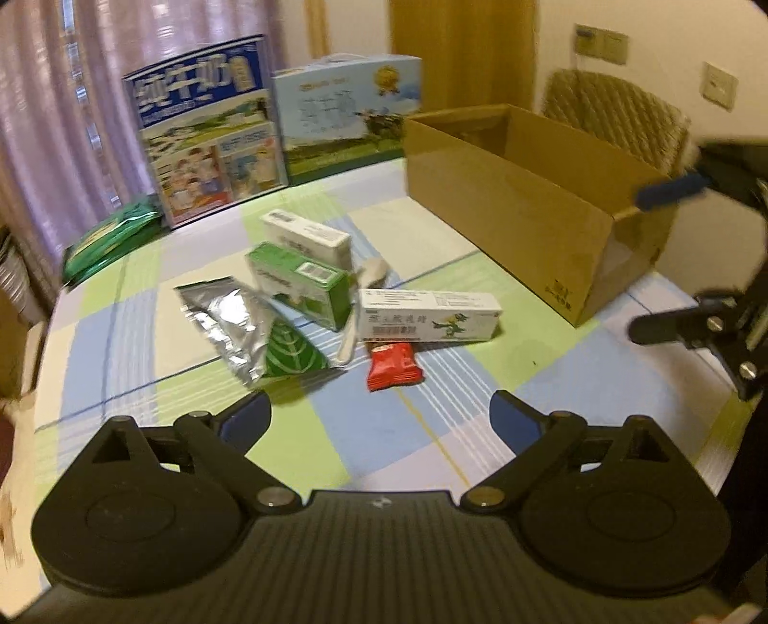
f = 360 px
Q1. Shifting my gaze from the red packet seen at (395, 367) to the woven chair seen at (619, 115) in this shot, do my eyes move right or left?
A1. right

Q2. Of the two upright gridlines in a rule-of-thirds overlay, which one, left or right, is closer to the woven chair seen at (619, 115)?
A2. right

